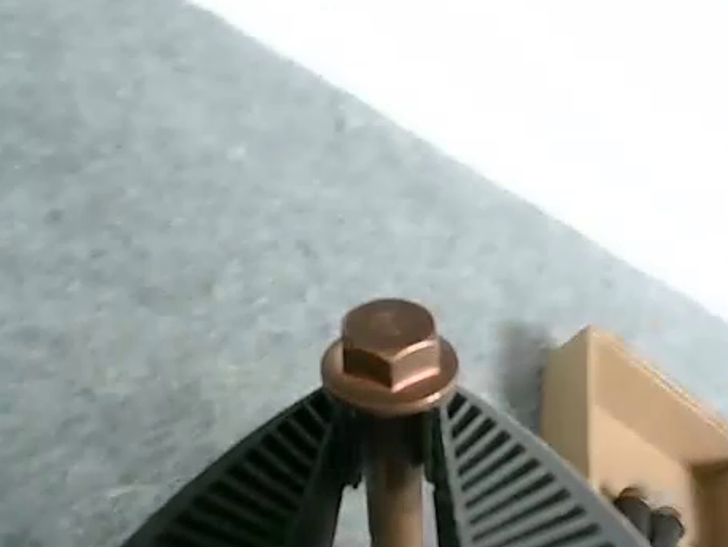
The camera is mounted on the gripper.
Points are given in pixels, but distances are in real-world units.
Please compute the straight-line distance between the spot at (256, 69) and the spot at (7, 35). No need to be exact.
Around 14 centimeters.

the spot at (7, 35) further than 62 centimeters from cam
No.

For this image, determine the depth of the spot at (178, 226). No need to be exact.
Around 33 centimeters.

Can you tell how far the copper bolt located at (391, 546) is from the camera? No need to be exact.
Around 13 centimeters.

